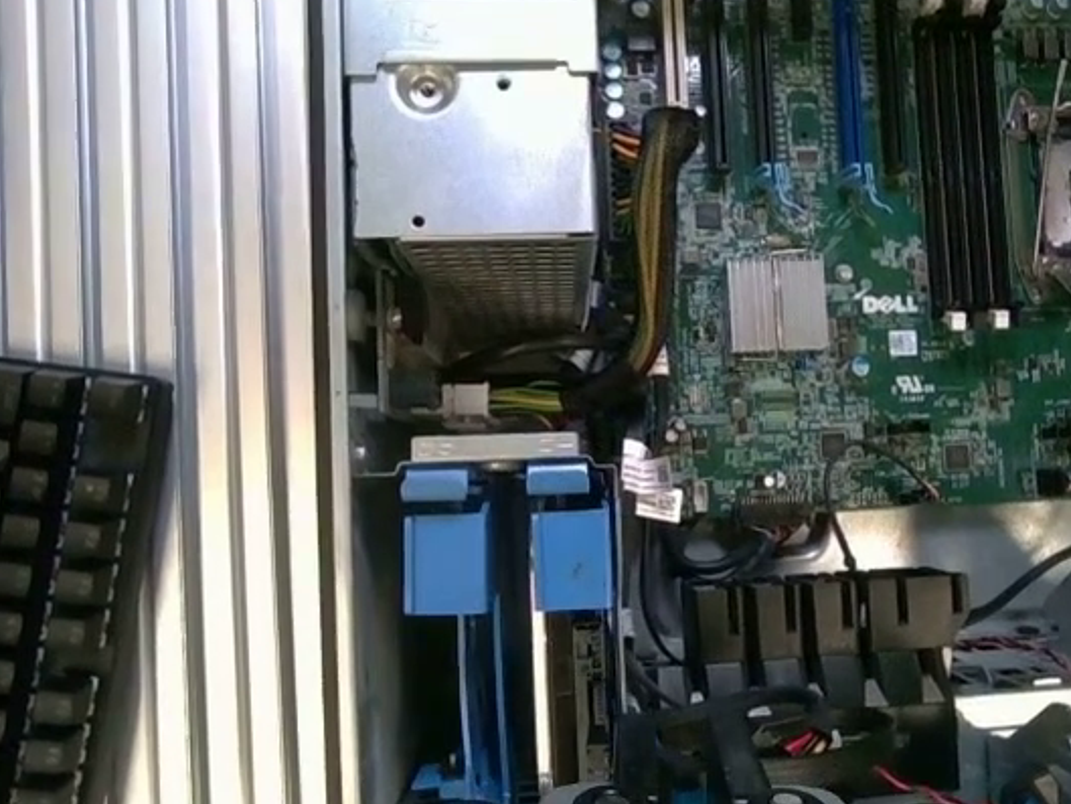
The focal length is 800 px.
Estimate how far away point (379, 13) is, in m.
0.203
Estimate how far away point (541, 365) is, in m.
0.329
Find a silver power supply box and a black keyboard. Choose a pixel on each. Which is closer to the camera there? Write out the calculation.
Silver power supply box: pixel (470, 63), depth ≈ 20.5 cm
Black keyboard: pixel (69, 442), depth ≈ 32.2 cm
Depths: 20.5 < 32.2
Answer: silver power supply box
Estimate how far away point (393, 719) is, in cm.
22.4
